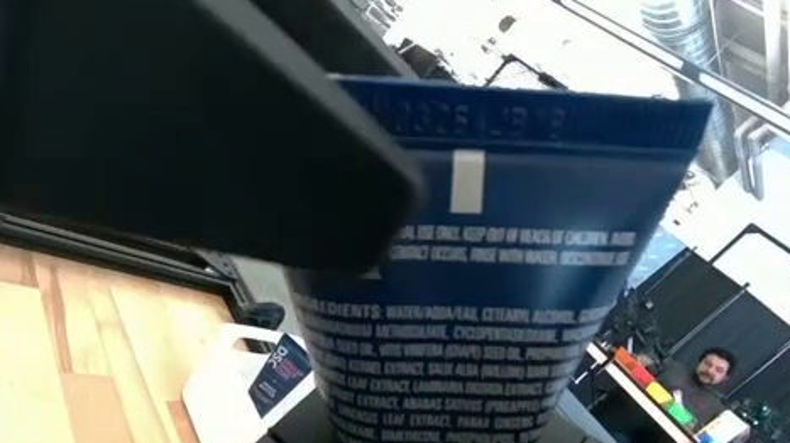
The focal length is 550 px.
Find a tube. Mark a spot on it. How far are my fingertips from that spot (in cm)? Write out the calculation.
Where the fingertips would meet: at (417, 388), depth: about 10.9 cm
Tube: at (450, 333), depth: about 6.0 cm
Forward = object depth - fingertip depth = 6.0 - 10.9 = -4.9 cm
Right of the fingertips: about -0.1 cm
Down from the fingertips: about -1.4 cm
Distance = sqrt(forward^2 + right^2 + down^2) = sqrt((-4.9)^2 + (-0.1)^2 + (-1.4)^2) = 5.1 cm
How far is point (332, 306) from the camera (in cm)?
5.9
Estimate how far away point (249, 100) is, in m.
0.047
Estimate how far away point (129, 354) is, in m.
0.536
